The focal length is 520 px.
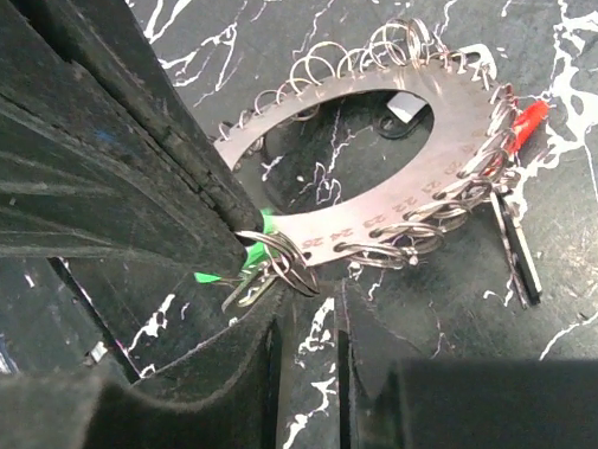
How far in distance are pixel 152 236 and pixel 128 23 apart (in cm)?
4.4

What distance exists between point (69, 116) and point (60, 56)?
0.012 m

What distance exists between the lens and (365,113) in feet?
0.821

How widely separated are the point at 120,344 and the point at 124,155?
226mm

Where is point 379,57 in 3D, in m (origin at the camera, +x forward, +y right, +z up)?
(0.248, 0.039, 0.081)

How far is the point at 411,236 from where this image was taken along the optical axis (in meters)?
0.143

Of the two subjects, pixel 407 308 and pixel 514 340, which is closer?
pixel 514 340

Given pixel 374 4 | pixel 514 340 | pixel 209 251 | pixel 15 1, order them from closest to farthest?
pixel 15 1 < pixel 209 251 < pixel 514 340 < pixel 374 4

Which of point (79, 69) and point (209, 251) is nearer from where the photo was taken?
point (79, 69)

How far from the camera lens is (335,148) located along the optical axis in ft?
0.834

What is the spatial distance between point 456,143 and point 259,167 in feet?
0.430

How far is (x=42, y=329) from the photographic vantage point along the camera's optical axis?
32.9 centimetres

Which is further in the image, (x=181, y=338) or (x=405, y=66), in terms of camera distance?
(x=181, y=338)

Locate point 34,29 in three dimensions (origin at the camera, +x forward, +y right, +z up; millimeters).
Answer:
(86, -42, 31)

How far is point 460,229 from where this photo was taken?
218 millimetres

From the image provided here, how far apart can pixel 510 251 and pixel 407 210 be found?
3.27 inches

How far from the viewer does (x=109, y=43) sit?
91mm

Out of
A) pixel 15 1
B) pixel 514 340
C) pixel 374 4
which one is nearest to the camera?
pixel 15 1

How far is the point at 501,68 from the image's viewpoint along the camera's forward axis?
0.733 feet

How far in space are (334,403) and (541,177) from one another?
0.133 m

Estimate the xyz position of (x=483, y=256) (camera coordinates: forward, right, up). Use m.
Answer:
(0.211, 0.078, -0.014)

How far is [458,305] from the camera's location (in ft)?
0.696

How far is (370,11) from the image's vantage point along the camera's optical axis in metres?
0.261
